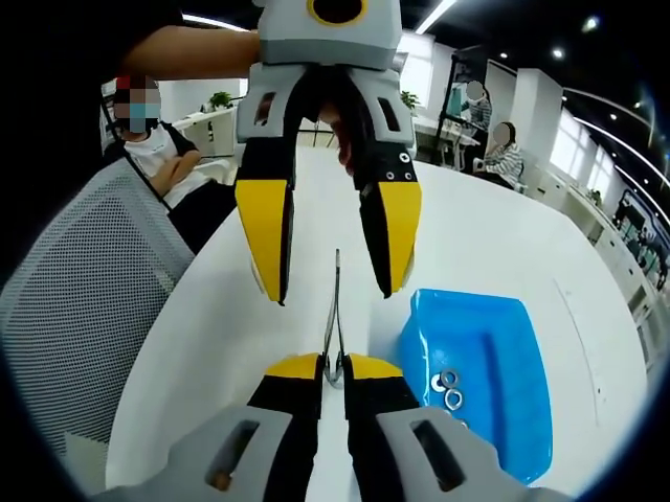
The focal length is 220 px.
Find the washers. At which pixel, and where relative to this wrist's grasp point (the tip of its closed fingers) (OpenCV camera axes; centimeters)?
(447, 389), offset (8.7, 4.9, 1.5)

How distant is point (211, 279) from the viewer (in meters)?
0.213

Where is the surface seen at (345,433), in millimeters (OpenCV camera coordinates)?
(7, 127, 120)

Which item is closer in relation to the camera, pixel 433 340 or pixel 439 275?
pixel 433 340

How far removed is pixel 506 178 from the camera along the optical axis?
57.71 inches

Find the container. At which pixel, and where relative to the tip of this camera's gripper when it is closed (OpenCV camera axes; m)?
[493,325], offset (0.152, 0.009, 0.046)

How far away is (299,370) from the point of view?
0.284 ft

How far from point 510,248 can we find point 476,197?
203 millimetres

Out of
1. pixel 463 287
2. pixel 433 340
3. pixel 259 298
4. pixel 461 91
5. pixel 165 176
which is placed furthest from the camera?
pixel 461 91

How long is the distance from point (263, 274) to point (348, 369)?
58 millimetres

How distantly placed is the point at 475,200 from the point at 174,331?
59.4cm

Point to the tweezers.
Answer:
(334, 297)

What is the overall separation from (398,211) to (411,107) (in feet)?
10.308

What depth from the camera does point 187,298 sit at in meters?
0.191

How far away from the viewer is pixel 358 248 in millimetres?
272

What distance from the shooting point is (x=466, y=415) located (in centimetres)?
12.2

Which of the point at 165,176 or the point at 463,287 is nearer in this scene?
the point at 463,287

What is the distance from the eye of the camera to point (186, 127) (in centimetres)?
181.7

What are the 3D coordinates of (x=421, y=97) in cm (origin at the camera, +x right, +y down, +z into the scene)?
(148.9, -278.0, 296.1)

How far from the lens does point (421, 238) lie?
0.980ft
